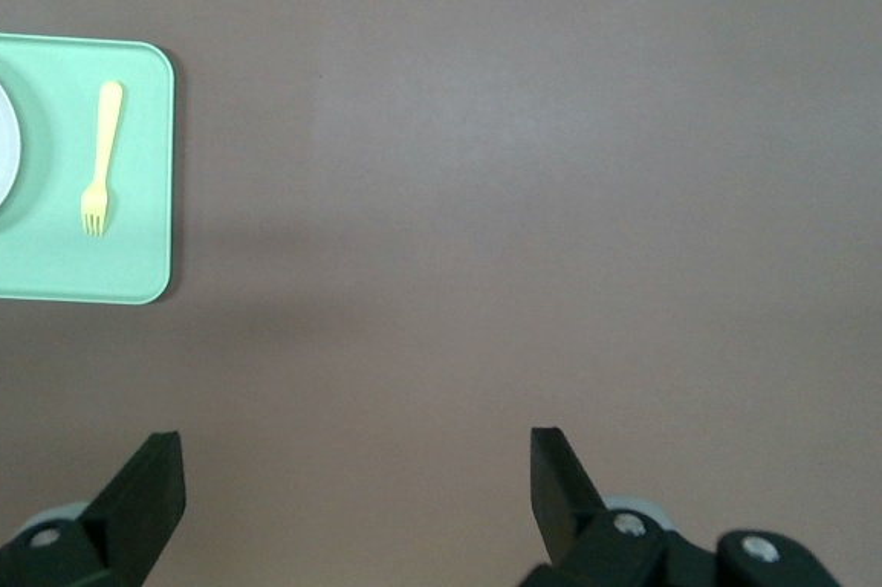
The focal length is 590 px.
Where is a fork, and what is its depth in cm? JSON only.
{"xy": [109, 104], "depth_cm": 59.0}
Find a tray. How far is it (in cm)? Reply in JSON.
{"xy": [31, 251], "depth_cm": 60.5}
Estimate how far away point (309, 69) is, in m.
0.60
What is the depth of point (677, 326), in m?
0.64
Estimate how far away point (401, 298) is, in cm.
62.8
